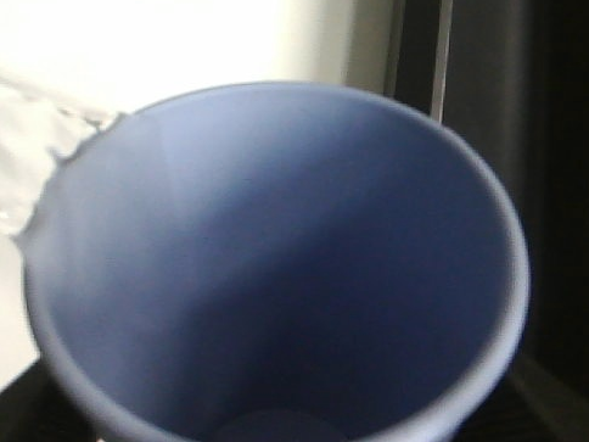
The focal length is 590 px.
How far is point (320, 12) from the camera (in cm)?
41.6
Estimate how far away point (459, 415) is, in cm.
7.5
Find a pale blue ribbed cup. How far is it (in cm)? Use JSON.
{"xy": [278, 269], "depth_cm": 15.5}
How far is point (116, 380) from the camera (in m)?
0.119
